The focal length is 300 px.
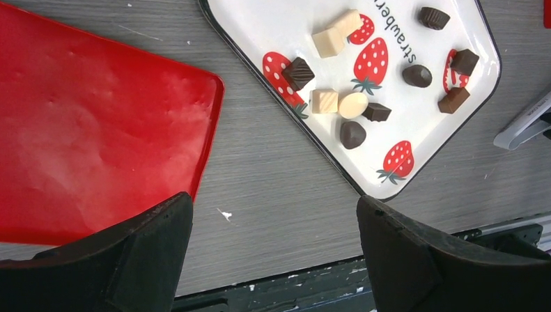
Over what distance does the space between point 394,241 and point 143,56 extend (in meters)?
0.27

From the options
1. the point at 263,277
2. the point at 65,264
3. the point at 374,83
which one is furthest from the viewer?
the point at 263,277

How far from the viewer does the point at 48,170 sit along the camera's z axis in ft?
0.90

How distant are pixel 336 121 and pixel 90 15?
26.3 cm

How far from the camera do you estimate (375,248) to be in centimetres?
11.8

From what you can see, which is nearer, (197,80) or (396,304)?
(396,304)

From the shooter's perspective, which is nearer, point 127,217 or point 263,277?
point 127,217

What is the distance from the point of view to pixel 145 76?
11.06 inches

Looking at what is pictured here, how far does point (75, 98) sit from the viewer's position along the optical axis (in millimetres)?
268

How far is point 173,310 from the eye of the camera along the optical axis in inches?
14.21

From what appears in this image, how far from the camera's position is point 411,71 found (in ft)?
1.18

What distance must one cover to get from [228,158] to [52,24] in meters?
0.19

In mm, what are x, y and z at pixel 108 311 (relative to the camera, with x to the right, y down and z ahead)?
(-42, 39, 75)

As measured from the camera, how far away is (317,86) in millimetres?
339

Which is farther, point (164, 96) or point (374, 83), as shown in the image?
point (374, 83)

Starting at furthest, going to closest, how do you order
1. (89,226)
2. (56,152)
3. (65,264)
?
(89,226) > (56,152) > (65,264)

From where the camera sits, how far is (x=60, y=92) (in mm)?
263

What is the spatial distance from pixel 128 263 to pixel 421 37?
0.40 metres

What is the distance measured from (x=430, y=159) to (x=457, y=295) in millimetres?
388

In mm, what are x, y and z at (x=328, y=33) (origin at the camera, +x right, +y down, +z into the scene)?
(53, -123, 301)

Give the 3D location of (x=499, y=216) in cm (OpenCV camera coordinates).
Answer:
(40.4, 11.0, 52.9)

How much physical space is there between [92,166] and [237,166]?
0.14m

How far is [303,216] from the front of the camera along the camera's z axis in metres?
0.39
